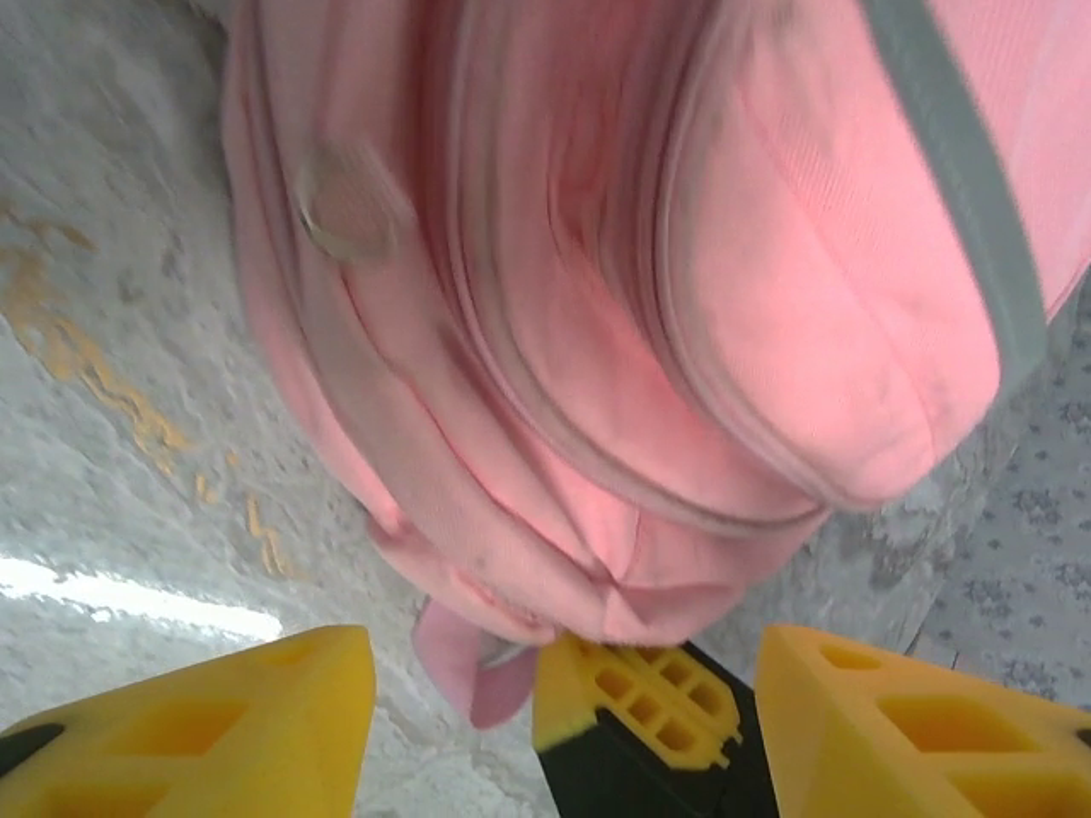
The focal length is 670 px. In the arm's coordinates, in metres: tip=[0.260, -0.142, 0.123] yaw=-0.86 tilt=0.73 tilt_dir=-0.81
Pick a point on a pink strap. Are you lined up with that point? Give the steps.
Pink strap: at (486, 694)
Spot straight below the gripper: (270, 416)
Gap right in the picture ~ 0.052 m
Gap up in the picture ~ -0.122 m
Picture right, in the arm's axes = (cos(yaw), sin(yaw)) = (cos(-0.86), sin(-0.86)) = (0.652, -0.758)
Picture up, in the arm's axes = (-sin(yaw), cos(yaw)) = (0.758, 0.652)
Move = gap right * picture right + gap up * picture up = 0.052 * (0.652, -0.758) + (-0.122) * (0.758, 0.652) = (-0.059, -0.119) m
New position = tip + move = (0.260, -0.142) + (-0.059, -0.119) = (0.201, -0.261) m
Distance to move = sqrt((-0.059)**2 + (-0.119)**2) = 0.133 m
Lined up (within 0.02 m)? 0.133 >= 0.02, so no
